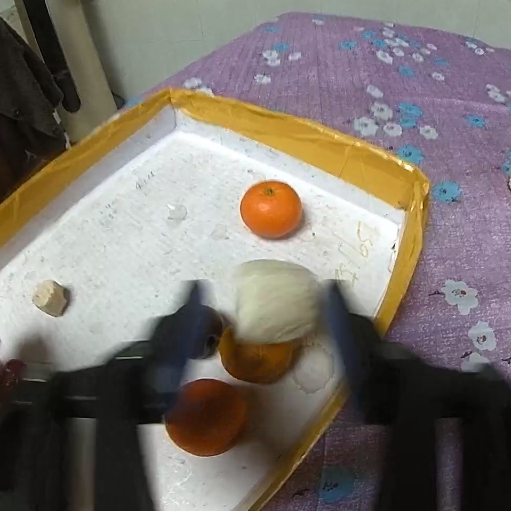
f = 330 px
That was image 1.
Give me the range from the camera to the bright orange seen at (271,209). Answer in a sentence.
By my estimate, the bright orange seen at (271,209) is 17.8 cm from the camera.

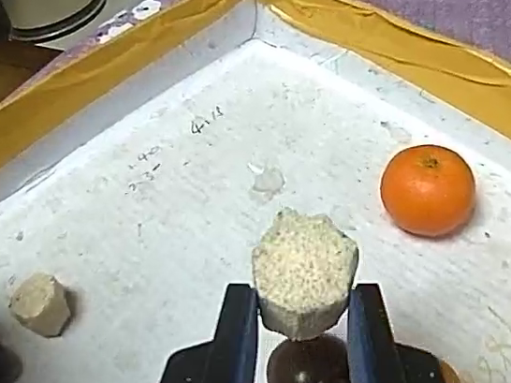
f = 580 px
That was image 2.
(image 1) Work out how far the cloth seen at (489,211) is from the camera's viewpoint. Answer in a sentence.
The cloth seen at (489,211) sits 18.9 cm from the camera.

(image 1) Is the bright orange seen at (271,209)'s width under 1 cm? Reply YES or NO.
NO.

